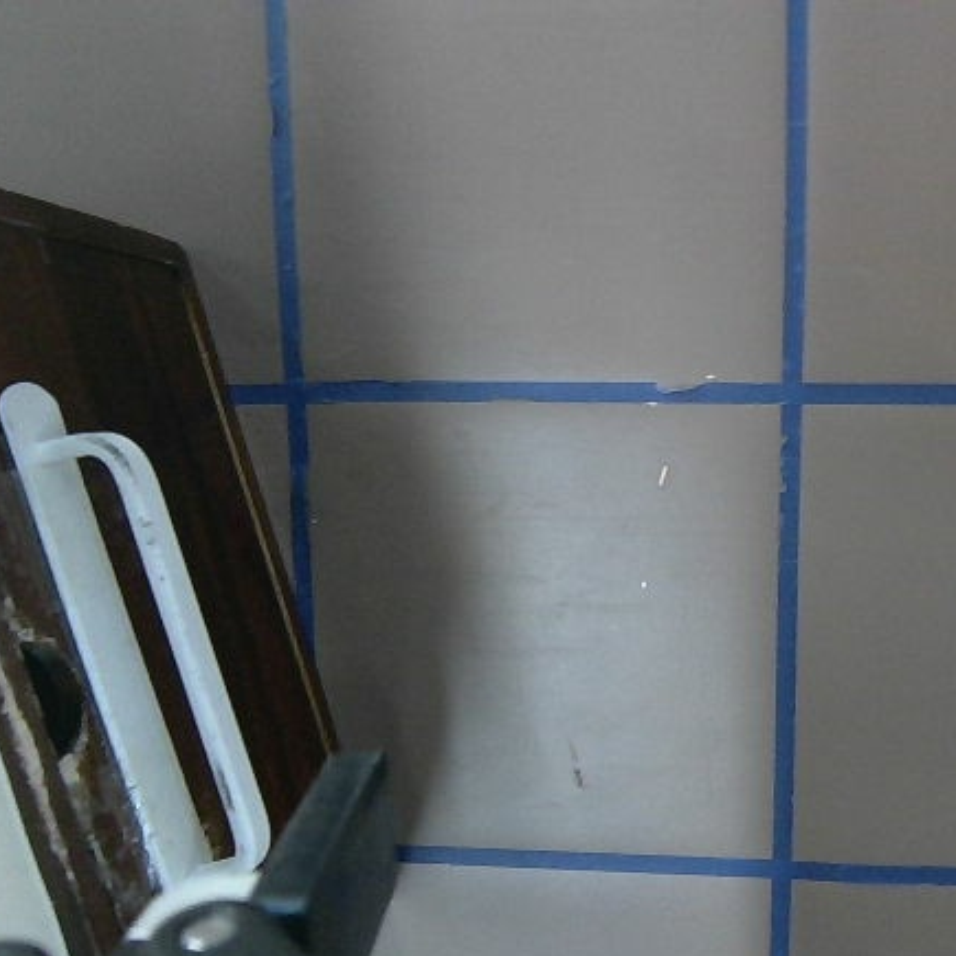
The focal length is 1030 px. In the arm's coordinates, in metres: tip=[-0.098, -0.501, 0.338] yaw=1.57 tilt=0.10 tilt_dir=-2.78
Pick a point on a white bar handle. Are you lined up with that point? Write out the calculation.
White bar handle: pixel (45, 449)
Where the gripper would land: (688, 529)
Error right in the image ≈ -0.210 m
Error up in the image ≈ 0.046 m
Image right, in the arm's axes = (cos(yaw), sin(yaw)) = (cos(1.57), sin(1.57)) = (0.001, 1.000)
Image up, in the arm's axes = (-sin(yaw), cos(yaw)) = (-1.000, 0.001)
Move = error right × image right + error up × image up = -0.210 × (0.001, 1.000) + 0.046 × (-1.000, 0.001) = (-0.046, -0.210) m
New position = tip + move = (-0.098, -0.501) + (-0.046, -0.210) = (-0.144, -0.711) m
Length of the move = √((-0.046)² + (-0.210)²) = 0.215 m
Lined up (within 0.02 m)? 0.215 ≥ 0.02, so no
